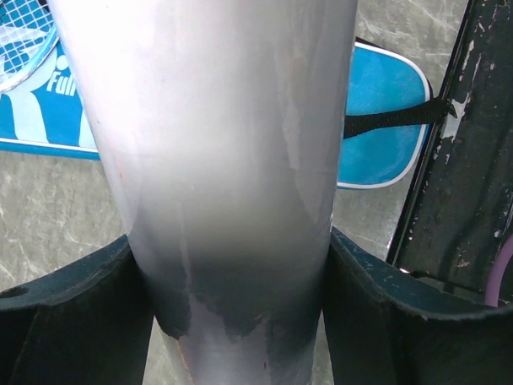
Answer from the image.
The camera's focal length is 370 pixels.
the white cylindrical tube at pixel column 209, row 59 from gripper fingertips: 0.099 meters
